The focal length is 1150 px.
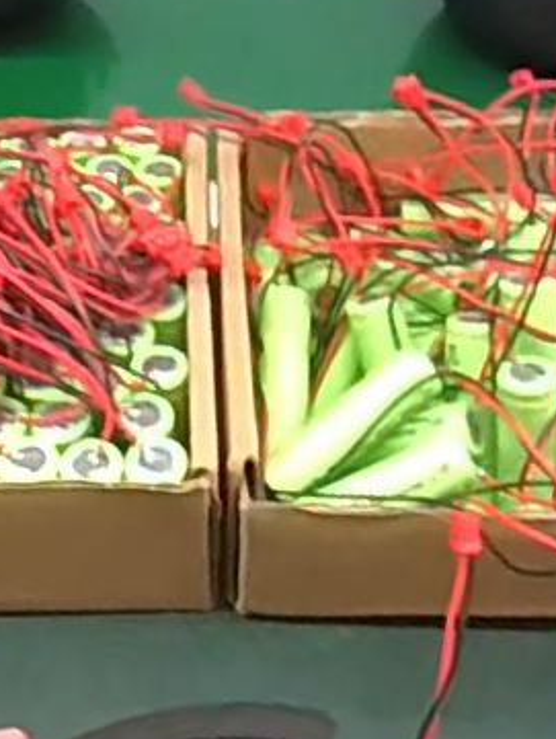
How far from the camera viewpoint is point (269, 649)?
28.5 centimetres

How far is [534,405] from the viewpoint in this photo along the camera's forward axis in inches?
10.83

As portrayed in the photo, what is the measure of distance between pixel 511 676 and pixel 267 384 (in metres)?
0.093

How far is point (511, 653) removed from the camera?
292 millimetres

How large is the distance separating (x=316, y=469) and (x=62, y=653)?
0.077 m

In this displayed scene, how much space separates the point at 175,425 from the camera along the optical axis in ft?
0.864

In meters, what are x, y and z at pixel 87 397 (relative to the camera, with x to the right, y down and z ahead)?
(-0.043, 0.006, 0.255)

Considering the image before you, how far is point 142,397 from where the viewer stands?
10.57 inches

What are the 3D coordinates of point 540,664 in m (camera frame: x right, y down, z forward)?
(0.063, 0.072, 0.291)

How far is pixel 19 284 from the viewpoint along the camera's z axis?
10.21 inches

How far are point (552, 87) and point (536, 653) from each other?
160mm

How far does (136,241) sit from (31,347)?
0.042 metres

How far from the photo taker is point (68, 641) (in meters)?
0.281

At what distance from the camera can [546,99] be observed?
34.4 cm

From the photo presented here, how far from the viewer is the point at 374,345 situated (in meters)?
0.299

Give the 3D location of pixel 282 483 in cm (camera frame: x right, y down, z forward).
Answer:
(0.1, 2.8, 28.2)
